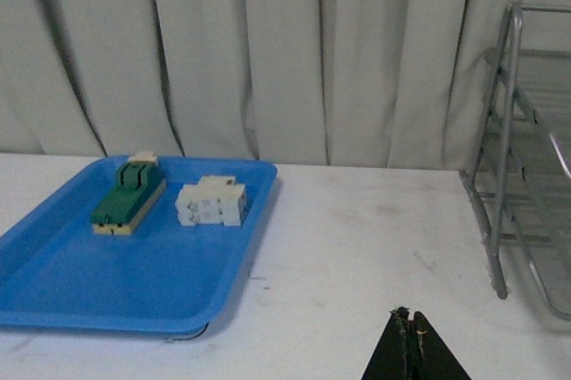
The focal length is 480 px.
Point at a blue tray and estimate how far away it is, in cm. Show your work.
Location: (51, 274)
Endpoints: (1, 237), (246, 249)
Size in pixels = √((246 - 1)² + (249 - 237)²) = 245 px
Actual size ≈ 26.8 cm
Depth = focal length · actual size / size in pixels = 480 · 26.8 / 245 = 52.5 cm
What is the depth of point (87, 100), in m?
0.684
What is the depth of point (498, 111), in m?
0.663
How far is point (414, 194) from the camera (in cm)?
67.2
